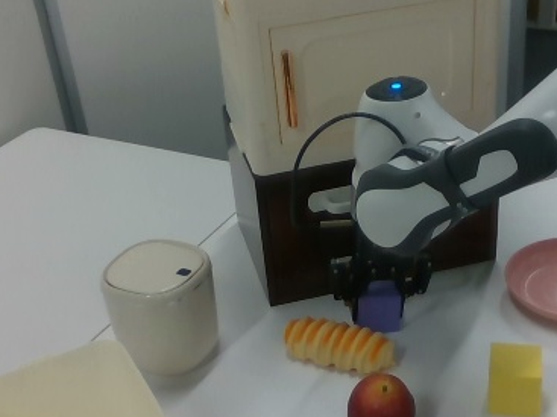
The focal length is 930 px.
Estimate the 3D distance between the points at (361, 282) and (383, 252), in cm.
7.1
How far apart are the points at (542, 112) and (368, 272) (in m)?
0.413
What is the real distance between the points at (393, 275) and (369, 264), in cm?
3.5
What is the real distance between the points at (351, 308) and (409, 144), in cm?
28.8
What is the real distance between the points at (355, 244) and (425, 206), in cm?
25.4
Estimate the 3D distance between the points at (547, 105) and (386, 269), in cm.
41.6
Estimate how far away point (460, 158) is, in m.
0.872
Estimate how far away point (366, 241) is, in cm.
113.7
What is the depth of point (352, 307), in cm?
123.3
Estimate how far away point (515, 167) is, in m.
0.838
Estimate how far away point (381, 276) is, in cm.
119.8
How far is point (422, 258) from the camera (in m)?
1.194
